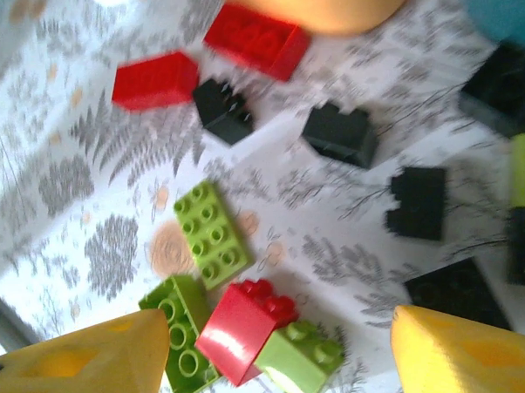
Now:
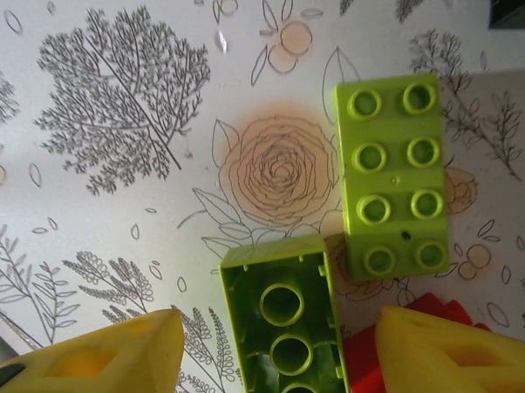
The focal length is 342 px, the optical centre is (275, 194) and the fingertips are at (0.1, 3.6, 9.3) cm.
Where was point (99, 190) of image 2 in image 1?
[111, 298]
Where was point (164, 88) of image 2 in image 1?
[124, 240]
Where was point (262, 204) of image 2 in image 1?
[170, 271]
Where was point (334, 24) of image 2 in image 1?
[174, 181]
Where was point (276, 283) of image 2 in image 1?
[161, 301]
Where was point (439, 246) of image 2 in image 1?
[227, 251]
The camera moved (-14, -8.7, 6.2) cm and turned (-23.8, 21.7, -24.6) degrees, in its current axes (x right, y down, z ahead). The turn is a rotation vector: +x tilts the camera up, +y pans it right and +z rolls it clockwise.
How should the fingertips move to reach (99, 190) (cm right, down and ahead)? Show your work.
Same point in image 1: (111, 298)
Lens distortion: small
Without the rotation = (111, 298) rotated by (23.8, -21.7, 24.6) degrees = (-103, 26)
Parallax in x = -103 − 99 = -202 px
Pixels from centre = -103 − 275 = -378 px
Depth = (focal length × move right − pixels from centre × move ahead) ÷ parallax = (342 × (-14) − (-378) × 6.2) ÷ (-202) = (-4788 − (-2343.6)) ÷ (-202) = -2444.4 ÷ (-202) = 12.1 cm
Right of the camera = (x − centre x) × depth ÷ focal length = (99 − 275) × 12.1 ÷ 342 = -6.2 cm
Down from the camera = (y − centre y) × depth ÷ focal length = (190 − 194) × 12.1 ÷ 342 = -0.1 cm
Offset = (right, down, depth) − fingertips = (-6.2, -0.1, 12.1) − (0.1, 3.6, 9.3) = (-6.3, -3.7, 2.8) cm
Between the fingers? no
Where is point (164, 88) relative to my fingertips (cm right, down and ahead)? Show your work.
Same point in image 1: (124, 240)
Lens distortion: small
Without the rotation = (124, 240) rotated by (23.8, -21.7, 24.6) degrees = (-67, -46)
Parallax in x = -67 − 164 = -231 px
Pixels from centre = -67 − 275 = -342 px
Depth = (focal length × move right − pixels from centre × move ahead) ÷ parallax = (342 × (-14) − (-342) × 6.2) ÷ (-231) = (-4788 − (-2120.4)) ÷ (-231) = -2667.6 ÷ (-231) = 11.5 cm
Right of the camera = (x − centre x) × depth ÷ focal length = (164 − 275) × 11.5 ÷ 342 = -3.7 cm
Down from the camera = (y − centre y) × depth ÷ focal length = (88 − 194) × 11.5 ÷ 342 = -3.6 cm
Offset = (right, down, depth) − fingertips = (-3.7, -3.6, 11.5) − (0.1, 3.6, 9.3) = (-3.8, -7.2, 2.2) cm
Between the fingers? no
